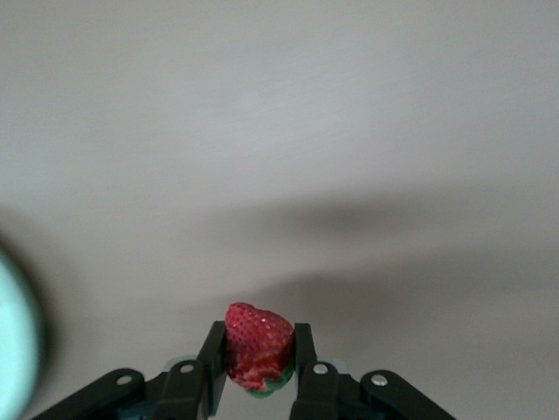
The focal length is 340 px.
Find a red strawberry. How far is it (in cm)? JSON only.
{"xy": [257, 343], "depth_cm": 13.8}
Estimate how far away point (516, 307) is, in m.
0.232
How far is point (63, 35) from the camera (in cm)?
23.5
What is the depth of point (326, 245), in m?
0.239
